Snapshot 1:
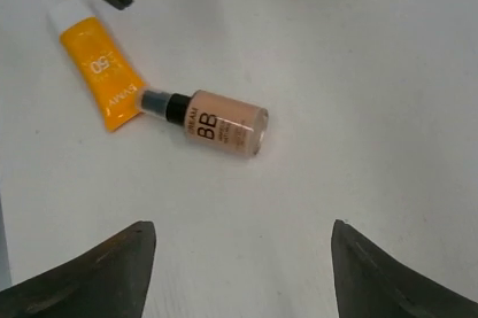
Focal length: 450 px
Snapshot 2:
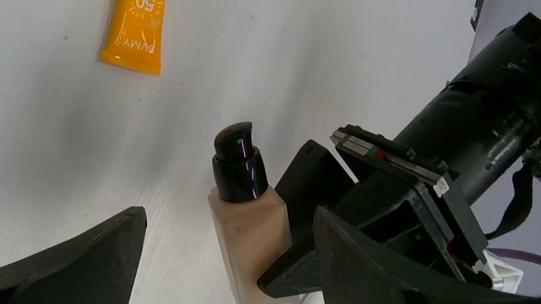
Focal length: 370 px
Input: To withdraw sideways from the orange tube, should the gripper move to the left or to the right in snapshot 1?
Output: right
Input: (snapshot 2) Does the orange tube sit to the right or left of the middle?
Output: left
